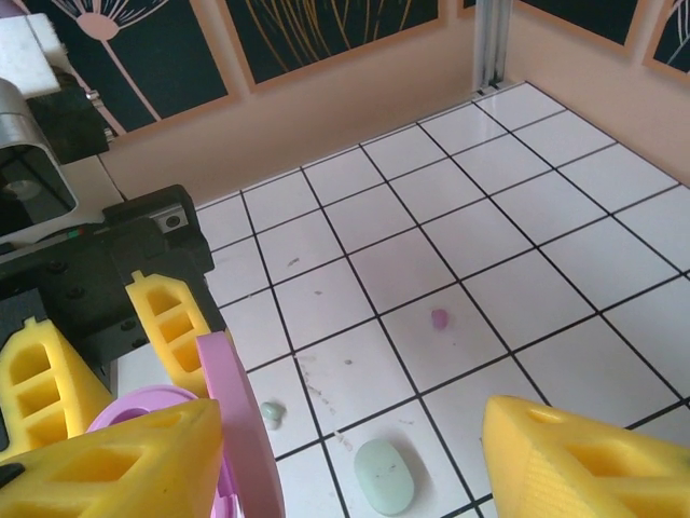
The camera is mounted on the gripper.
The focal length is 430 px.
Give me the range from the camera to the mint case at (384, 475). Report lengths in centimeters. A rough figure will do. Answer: 34 centimeters
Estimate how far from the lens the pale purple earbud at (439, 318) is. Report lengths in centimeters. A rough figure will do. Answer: 45 centimeters
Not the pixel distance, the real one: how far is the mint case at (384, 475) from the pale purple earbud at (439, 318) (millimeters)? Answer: 167 millimeters
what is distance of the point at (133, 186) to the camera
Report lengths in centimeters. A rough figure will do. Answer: 66 centimeters
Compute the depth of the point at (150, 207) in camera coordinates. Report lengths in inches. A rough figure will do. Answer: 7 inches
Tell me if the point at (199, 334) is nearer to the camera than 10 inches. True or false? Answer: true
